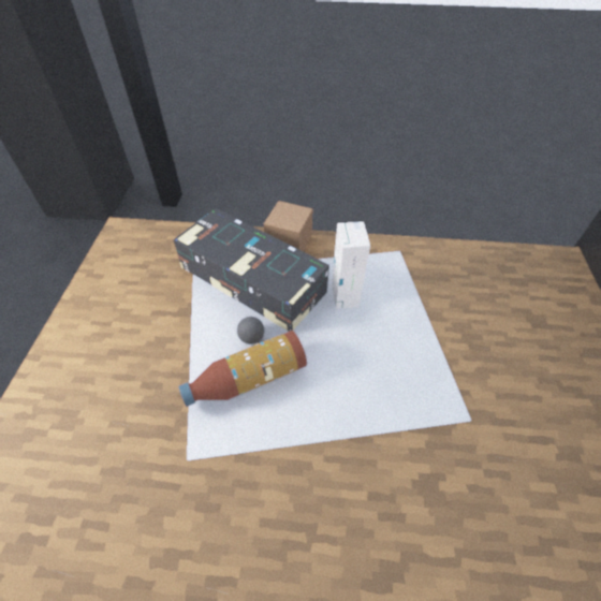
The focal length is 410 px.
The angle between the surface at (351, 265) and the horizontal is 90 degrees.
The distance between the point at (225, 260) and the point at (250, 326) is 12.3 cm.
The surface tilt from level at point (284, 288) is 0 degrees.
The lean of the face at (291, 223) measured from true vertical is 89 degrees.
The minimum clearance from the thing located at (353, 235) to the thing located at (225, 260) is 1.0 cm.
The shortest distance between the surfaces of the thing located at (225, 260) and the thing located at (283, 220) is 2.1 cm.
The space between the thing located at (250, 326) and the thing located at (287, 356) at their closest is 1.6 cm.
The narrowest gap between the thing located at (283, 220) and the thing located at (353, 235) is 8.7 cm.
